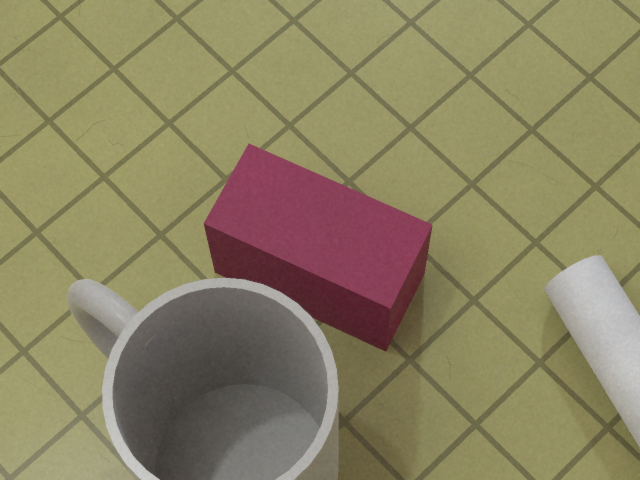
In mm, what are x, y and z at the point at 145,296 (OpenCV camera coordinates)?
(-66, 21, 534)

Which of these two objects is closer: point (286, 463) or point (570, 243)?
point (286, 463)

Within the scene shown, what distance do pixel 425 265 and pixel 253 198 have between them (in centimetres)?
7.4

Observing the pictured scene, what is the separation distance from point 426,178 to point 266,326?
13.0 centimetres

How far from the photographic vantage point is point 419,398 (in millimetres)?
518

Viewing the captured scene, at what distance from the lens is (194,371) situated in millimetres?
488

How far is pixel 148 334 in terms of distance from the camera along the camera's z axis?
429mm

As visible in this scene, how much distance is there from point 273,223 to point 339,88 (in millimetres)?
96

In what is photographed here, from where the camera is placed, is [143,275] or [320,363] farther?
[143,275]

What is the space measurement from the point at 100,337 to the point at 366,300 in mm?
92

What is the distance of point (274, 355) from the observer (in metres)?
0.47

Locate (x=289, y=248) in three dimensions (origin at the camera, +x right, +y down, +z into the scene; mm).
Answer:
(-11, 3, 489)

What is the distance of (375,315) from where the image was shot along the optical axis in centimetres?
49.4

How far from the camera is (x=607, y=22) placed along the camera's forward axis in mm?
577

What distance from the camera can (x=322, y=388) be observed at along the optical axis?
449mm

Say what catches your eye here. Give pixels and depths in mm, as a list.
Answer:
- block [318,245]: 489 mm

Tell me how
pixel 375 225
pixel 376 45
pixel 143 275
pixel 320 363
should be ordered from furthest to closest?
1. pixel 376 45
2. pixel 143 275
3. pixel 375 225
4. pixel 320 363

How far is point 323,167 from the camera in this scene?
0.55 metres
